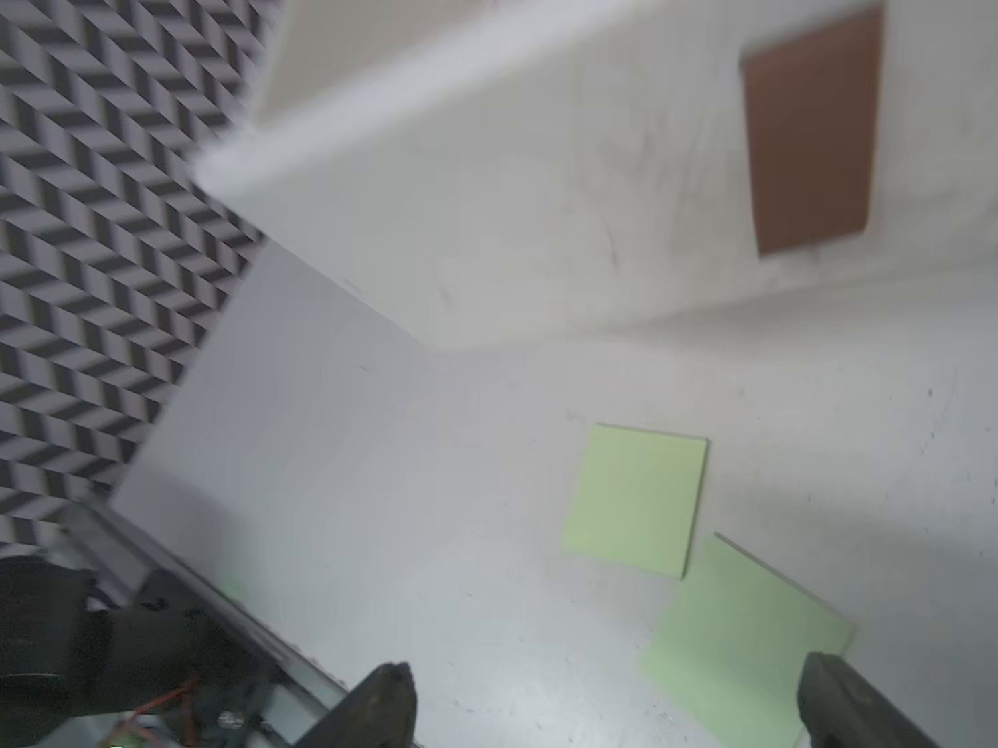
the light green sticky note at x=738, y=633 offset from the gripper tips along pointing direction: 97mm
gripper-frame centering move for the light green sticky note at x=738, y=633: right by 83mm, down by 106mm
